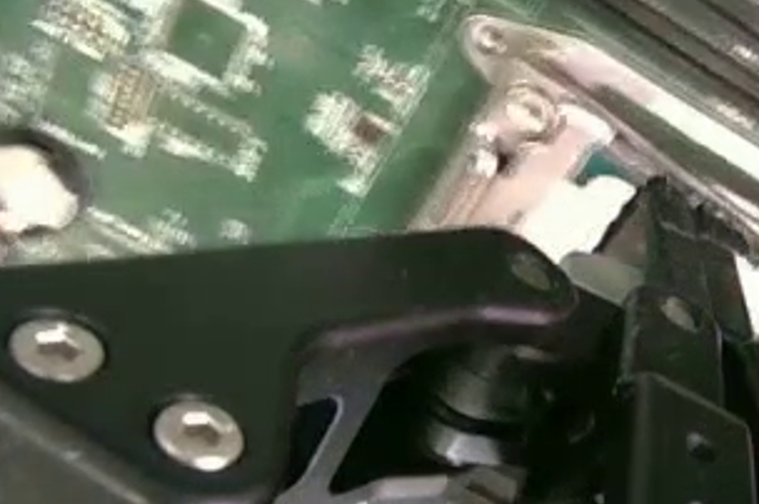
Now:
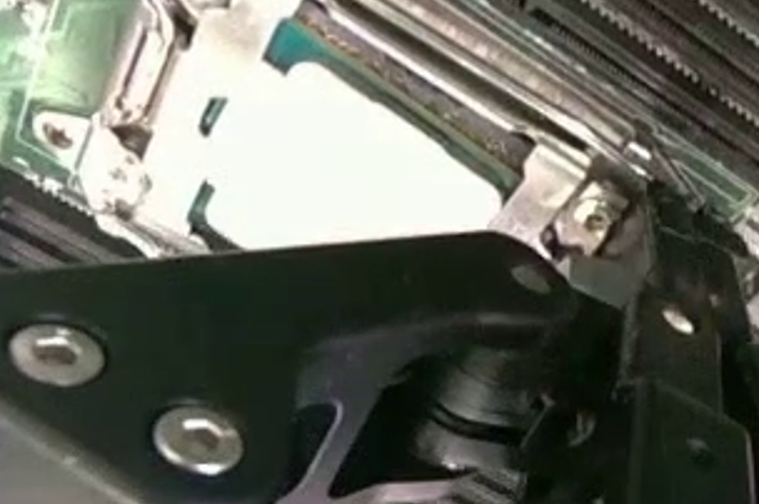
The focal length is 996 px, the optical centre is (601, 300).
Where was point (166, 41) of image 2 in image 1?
[484, 169]
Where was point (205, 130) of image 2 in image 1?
hidden
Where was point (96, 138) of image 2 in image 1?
hidden
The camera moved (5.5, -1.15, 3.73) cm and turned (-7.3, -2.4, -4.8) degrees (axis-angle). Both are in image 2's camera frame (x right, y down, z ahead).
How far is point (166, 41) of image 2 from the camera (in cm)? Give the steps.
In image 1: (484, 169)
Lens distortion: small
Without the rotation = (484, 169) rotated by (7.3, 2.4, 4.8) degrees = (541, 30)
Parallax in x = 541 − 166 = 375 px
Pixels from centre = 541 − 601 = -60 px
Depth = (focal length × move right − pixels from centre × move ahead) ÷ parallax = (996 × 5.5 − (-60) × 3.73) ÷ 375 = (5478 − (-223.8)) ÷ 375 = 5701.8 ÷ 375 = 15.2 cm
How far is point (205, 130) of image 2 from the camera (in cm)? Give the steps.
In image 1: hidden, so can't triangulate
Depth by eye ≈ 15.8 cm
